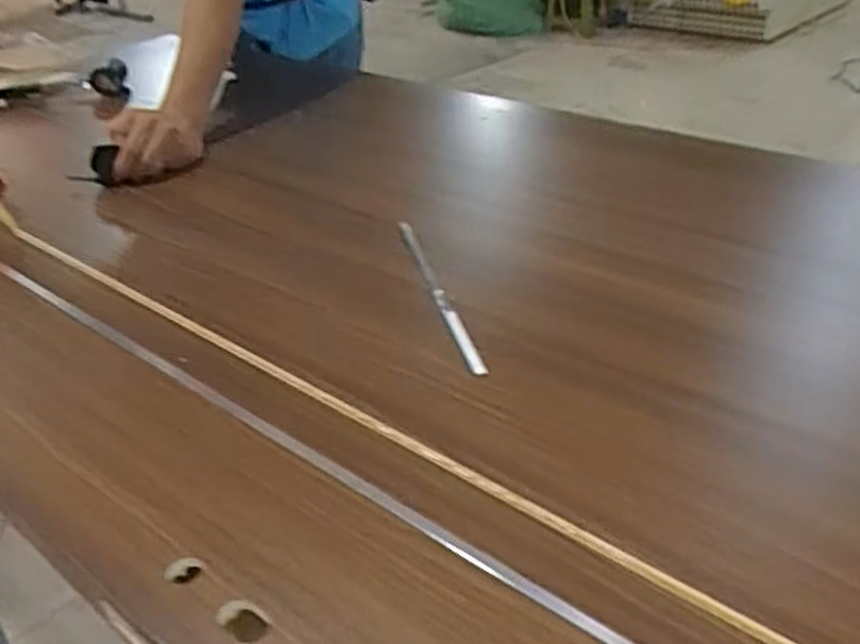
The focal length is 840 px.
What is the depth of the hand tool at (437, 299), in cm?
76.3
